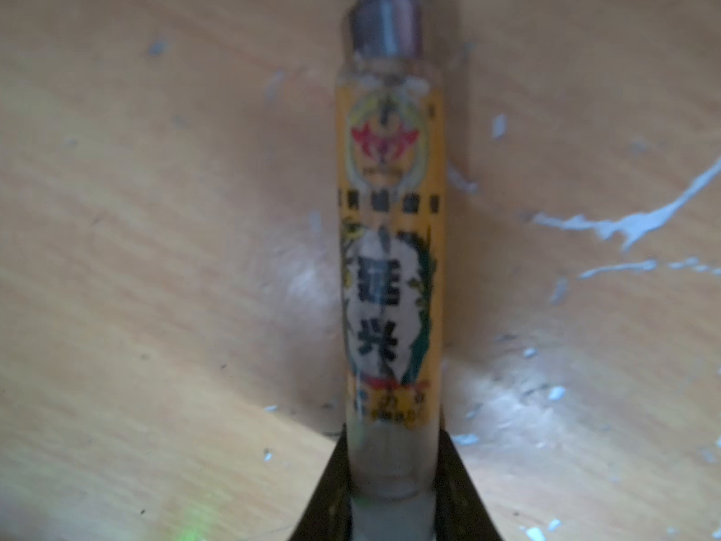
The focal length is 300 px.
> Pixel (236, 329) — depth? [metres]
About 0.094 m from the camera.
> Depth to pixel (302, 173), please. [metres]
0.076 m or so.
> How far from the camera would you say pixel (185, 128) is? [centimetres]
It's about 7.8 cm away.
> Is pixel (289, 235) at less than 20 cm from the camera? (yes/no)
yes
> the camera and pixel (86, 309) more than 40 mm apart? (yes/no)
yes
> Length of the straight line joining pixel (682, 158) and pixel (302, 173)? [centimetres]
Somewhere around 8.5 cm.
